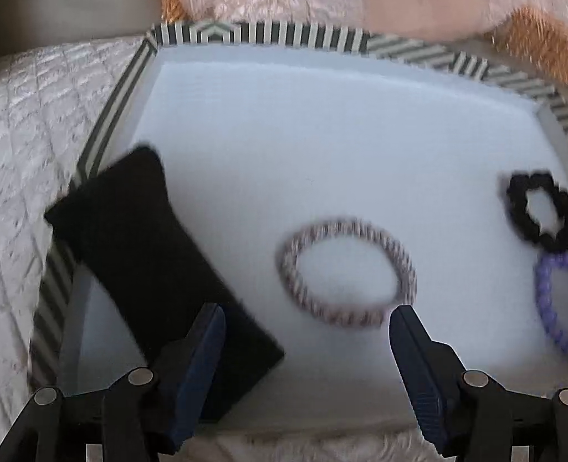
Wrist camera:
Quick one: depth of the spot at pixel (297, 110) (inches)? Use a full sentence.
Looking through the camera, the spot at pixel (297, 110) is about 7.9 in away.

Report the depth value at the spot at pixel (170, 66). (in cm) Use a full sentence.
From the viewpoint of this photo, the spot at pixel (170, 66) is 21.7 cm away.

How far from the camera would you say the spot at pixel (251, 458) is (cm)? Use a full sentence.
The distance from the camera to the spot at pixel (251, 458) is 11.6 cm.

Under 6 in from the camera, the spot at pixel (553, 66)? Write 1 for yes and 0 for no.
0

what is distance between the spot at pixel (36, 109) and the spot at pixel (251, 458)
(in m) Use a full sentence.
The distance separating the spot at pixel (36, 109) and the spot at pixel (251, 458) is roughly 0.282 m.

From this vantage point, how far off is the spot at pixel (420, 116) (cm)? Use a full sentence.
The spot at pixel (420, 116) appears at a camera distance of 21.0 cm.

